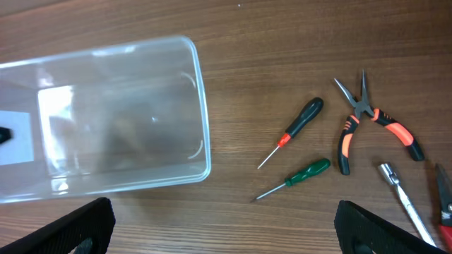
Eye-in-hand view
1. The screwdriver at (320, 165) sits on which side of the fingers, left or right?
right
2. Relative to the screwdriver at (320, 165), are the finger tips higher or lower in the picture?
Lower.
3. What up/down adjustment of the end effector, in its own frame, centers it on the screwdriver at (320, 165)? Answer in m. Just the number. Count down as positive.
0.125
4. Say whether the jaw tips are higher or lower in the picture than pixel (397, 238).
Higher.
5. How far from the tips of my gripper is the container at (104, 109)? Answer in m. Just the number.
0.433
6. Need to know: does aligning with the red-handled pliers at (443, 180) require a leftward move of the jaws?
No.
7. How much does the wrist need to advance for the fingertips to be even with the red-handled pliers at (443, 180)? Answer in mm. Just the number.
189
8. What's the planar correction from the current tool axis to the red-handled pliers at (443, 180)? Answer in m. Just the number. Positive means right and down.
0.306, 0.131
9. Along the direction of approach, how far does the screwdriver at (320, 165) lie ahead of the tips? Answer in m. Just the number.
0.217
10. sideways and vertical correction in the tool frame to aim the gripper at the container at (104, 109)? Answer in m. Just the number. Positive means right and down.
-0.239, 0.085
